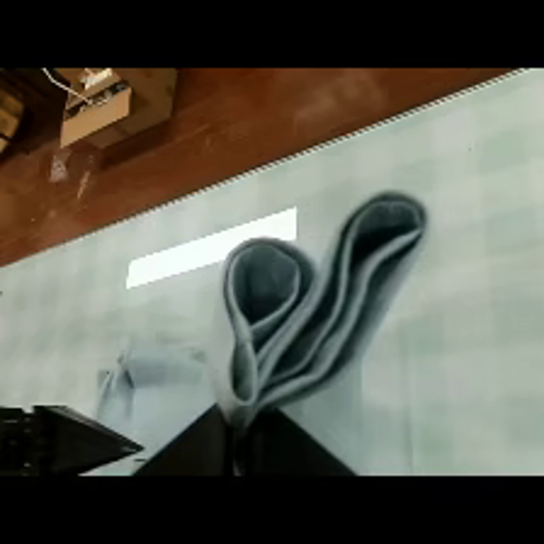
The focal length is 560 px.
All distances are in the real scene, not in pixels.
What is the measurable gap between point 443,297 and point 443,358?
5.2 centimetres

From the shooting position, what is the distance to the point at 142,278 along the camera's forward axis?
0.699m

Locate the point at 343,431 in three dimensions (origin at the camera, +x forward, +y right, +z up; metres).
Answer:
(0.464, 0.090, -0.108)

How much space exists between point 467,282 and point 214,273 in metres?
0.276

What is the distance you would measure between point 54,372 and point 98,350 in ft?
0.274

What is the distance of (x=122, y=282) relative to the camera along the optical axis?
72.0 centimetres

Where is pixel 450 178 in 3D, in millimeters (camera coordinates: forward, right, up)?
(492, 189, 109)

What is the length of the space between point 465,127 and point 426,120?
0.134 ft

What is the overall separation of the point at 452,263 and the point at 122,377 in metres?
0.383

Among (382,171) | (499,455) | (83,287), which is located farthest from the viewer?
(83,287)

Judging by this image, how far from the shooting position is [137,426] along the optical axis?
1.996 ft

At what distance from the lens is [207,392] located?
568 mm

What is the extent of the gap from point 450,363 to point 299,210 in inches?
9.13

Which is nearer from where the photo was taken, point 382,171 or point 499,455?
point 499,455

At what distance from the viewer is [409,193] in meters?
0.512

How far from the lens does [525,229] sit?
437 mm

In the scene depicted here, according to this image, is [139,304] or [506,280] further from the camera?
[139,304]

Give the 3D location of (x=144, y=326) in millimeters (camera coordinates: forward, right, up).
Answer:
(667, -110, -29)

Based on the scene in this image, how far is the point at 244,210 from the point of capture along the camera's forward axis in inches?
24.89

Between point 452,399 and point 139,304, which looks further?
point 139,304

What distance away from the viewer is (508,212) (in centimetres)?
45.0

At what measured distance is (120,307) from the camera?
0.706 metres

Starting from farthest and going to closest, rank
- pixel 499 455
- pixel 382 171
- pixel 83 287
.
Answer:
pixel 83 287
pixel 382 171
pixel 499 455
